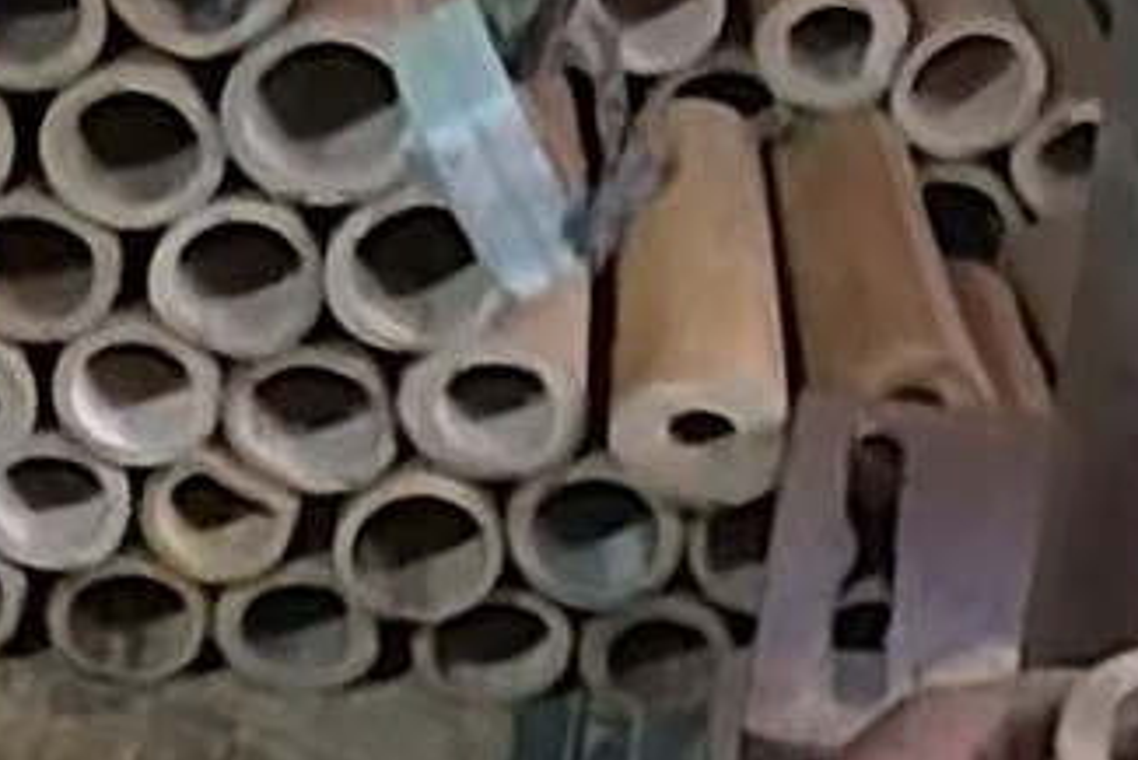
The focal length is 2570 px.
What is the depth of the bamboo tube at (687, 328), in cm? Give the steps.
Endpoints: (698, 99), (698, 507)
Actual span ≈ 13.3 cm
Span in pixels = 507 - 99 = 408 px
Distance = focal length · actual span / span in pixels = 2570 · 13.3 / 408 = 83.8 cm
